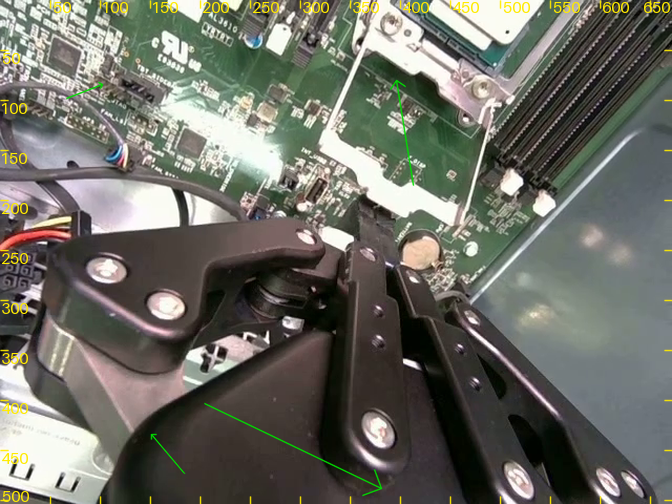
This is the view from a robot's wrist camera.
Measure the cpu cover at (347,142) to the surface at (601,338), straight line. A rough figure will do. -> 13 centimeters
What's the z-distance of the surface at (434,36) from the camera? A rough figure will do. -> 16 centimeters
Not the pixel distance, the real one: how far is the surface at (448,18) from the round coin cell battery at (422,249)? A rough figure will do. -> 10 centimeters
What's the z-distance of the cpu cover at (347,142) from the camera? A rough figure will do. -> 19 centimeters
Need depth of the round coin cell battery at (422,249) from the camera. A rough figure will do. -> 21 centimeters
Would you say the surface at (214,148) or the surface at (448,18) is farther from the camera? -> the surface at (214,148)
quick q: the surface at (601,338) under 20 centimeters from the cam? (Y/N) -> Y
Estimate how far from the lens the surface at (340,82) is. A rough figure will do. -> 18 centimeters
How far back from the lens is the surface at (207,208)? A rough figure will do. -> 22 centimeters
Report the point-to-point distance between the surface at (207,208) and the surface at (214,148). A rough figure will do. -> 4 centimeters
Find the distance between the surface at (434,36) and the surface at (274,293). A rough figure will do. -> 12 centimeters
